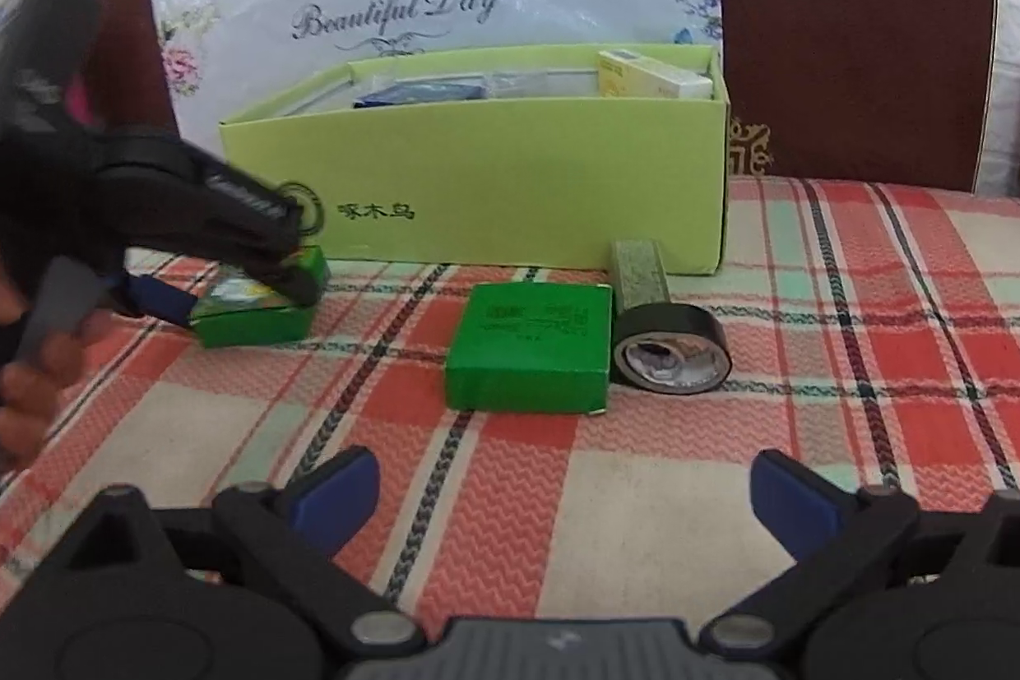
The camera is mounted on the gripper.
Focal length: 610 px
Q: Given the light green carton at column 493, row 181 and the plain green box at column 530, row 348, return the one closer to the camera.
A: the plain green box
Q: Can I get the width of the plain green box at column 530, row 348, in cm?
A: 6.0 cm
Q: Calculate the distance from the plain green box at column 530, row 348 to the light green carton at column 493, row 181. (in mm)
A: 101 mm
